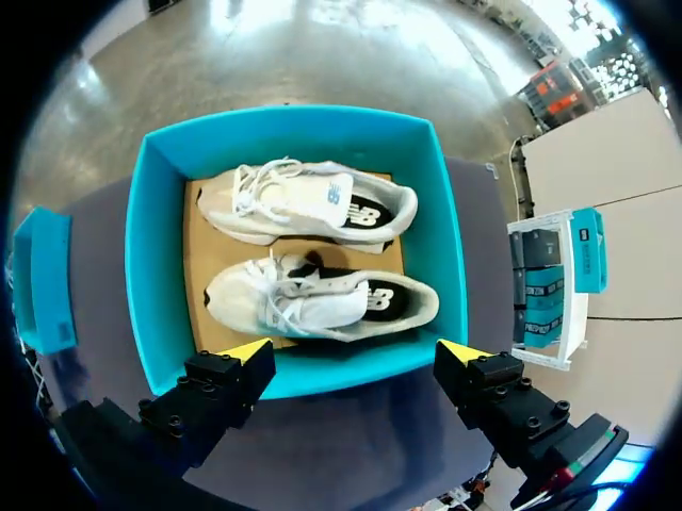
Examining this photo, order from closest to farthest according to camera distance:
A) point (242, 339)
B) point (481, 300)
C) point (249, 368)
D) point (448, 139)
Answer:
point (249, 368) → point (242, 339) → point (481, 300) → point (448, 139)

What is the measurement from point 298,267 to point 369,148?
0.20 meters

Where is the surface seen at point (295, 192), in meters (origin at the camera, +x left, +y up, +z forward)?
(0.065, 0.075, 0.229)

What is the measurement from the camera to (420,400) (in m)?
0.36

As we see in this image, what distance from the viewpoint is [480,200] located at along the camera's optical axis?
1.457ft

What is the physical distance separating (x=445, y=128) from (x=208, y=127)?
1803mm

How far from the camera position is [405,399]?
1.169 ft

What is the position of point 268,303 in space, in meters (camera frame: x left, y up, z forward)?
(0.094, -0.045, 0.223)

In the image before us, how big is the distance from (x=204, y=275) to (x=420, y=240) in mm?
324

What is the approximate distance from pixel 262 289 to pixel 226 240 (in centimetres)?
13.3

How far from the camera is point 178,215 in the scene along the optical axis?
25.7 cm

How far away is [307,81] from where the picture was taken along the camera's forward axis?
1180 millimetres

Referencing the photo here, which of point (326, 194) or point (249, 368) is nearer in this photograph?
point (249, 368)

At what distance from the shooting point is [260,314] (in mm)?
228

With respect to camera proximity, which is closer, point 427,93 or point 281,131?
point 281,131

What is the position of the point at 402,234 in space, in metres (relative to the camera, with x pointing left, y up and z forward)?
(-0.075, 0.044, 0.359)

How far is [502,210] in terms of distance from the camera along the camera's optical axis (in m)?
0.47

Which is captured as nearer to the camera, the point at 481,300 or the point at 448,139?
the point at 481,300

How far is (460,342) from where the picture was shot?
238 millimetres

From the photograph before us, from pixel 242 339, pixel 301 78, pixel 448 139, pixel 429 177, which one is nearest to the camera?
pixel 429 177

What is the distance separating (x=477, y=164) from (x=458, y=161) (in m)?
0.07

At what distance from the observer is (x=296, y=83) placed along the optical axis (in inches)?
45.51

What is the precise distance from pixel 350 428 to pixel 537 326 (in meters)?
1.21
